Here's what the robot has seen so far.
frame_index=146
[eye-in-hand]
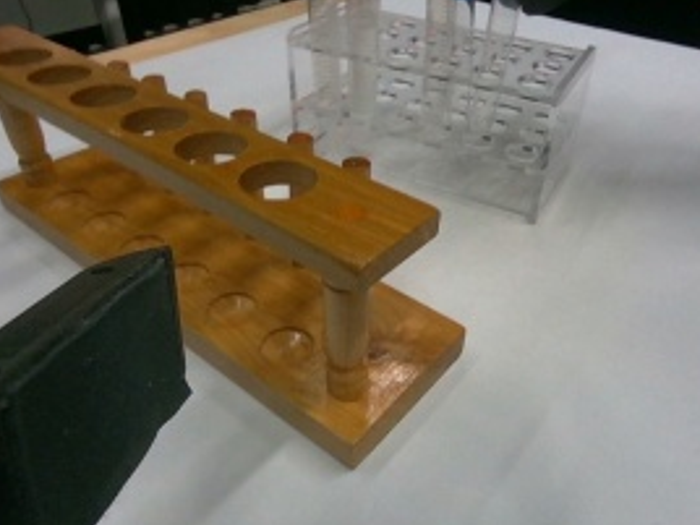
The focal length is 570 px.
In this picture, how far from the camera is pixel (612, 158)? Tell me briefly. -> Close to 35.0 cm.
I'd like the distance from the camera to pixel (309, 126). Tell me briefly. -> Pixel (309, 126) sits about 34.4 cm away.
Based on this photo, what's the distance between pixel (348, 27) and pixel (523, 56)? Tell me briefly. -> My estimate is 9.6 cm.
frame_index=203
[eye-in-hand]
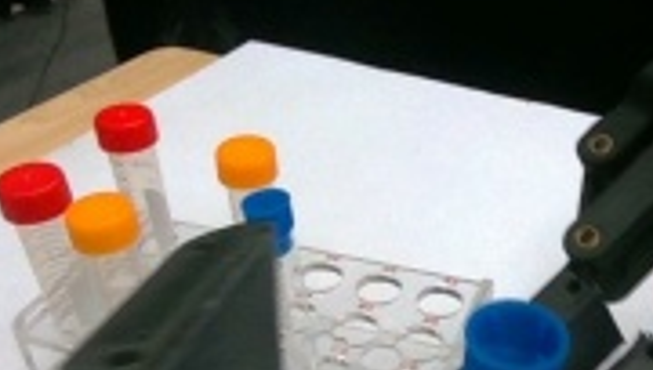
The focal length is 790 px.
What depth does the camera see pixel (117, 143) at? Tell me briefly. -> It's roughly 30.2 cm from the lens.
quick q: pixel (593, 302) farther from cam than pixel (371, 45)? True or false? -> False.
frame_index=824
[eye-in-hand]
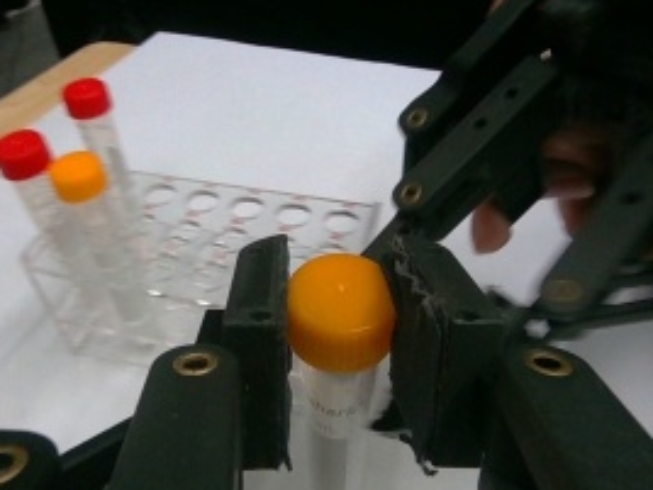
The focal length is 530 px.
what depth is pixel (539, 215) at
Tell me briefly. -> I'd say 36.5 cm.
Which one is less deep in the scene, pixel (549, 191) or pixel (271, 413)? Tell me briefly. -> Pixel (271, 413), I think.
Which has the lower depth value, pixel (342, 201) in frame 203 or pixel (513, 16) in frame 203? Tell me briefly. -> Pretty sure it's pixel (342, 201) in frame 203.
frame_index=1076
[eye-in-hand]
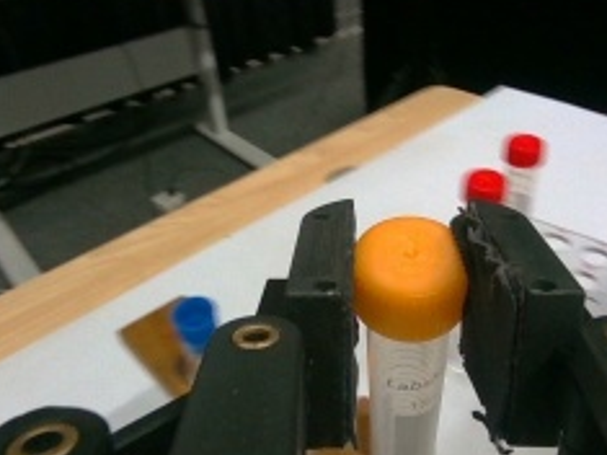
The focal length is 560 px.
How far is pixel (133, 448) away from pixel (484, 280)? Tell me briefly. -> Best guess: 5.0 cm.
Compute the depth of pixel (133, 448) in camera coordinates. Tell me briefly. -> 6.4 cm or so.
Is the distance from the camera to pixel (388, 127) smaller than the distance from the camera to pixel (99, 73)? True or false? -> True.
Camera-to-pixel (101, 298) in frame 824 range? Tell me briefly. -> Close to 24.2 cm.
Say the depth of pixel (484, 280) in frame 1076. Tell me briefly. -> I'd estimate 7.9 cm.
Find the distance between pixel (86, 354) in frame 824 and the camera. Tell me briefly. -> 27.9 cm from the camera.
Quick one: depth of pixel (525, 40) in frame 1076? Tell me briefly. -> 124.9 cm, roughly.
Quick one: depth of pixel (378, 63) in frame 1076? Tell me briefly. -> Close to 160.7 cm.
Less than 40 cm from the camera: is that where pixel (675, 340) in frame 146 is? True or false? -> True.
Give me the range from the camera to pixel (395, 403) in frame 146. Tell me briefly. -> 19.3 cm, roughly.
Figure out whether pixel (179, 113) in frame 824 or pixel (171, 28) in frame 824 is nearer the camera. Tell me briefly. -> Pixel (179, 113) in frame 824, I think.
